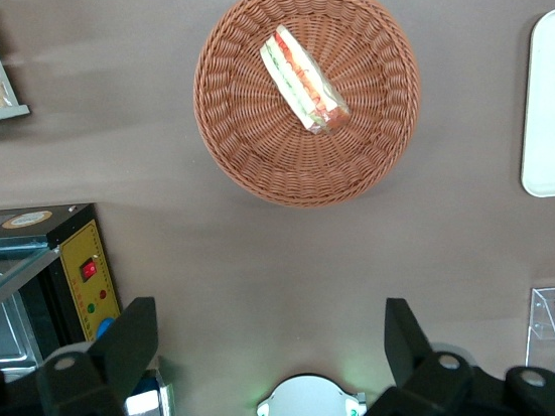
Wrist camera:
sensor-to-sandwich at [302, 80] distance (inches): 17.9
object width the sandwich at [302, 80] (inches): 2.1
est. distance the basket at [241, 134] to the sandwich at [302, 80] (inches): 5.9
